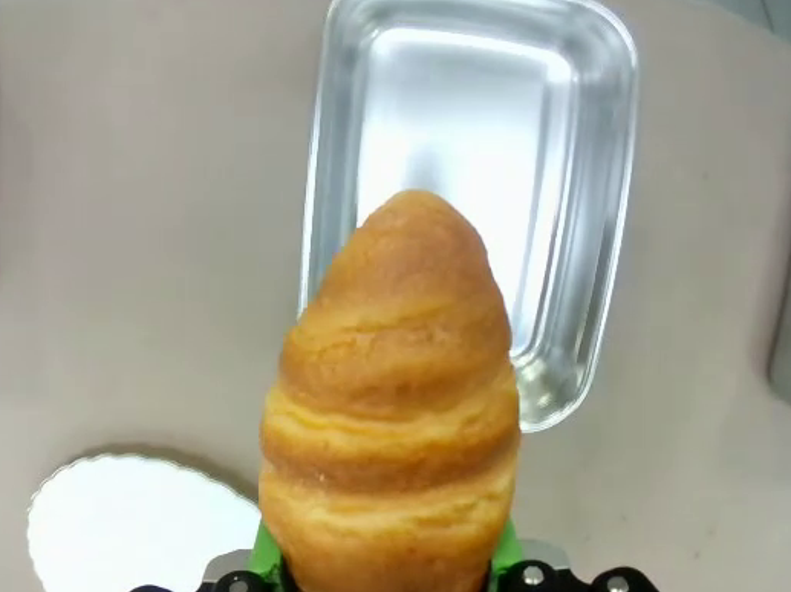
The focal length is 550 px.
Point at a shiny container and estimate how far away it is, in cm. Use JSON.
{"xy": [479, 92], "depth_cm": 23.7}
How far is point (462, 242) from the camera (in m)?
0.107
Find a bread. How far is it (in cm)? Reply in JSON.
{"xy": [392, 426], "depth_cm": 10.9}
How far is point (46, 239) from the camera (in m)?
0.278
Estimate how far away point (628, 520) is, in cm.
31.5
